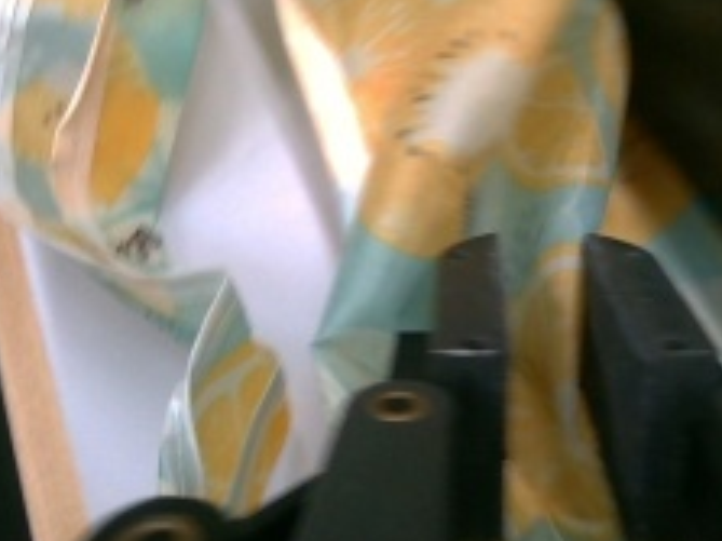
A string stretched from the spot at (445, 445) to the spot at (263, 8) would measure 141mm.
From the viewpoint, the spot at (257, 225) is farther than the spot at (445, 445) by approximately 88mm.
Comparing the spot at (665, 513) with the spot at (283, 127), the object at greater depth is the spot at (283, 127).
